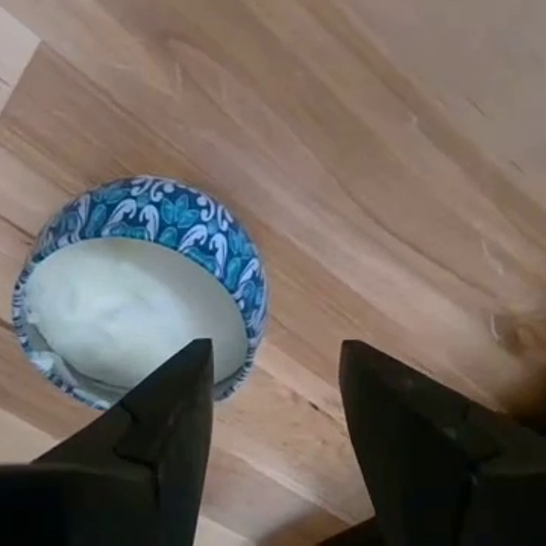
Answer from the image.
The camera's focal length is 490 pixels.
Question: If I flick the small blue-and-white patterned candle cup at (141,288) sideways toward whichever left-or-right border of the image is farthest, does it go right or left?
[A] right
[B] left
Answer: A

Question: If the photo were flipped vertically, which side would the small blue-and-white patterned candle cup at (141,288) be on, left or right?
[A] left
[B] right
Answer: A

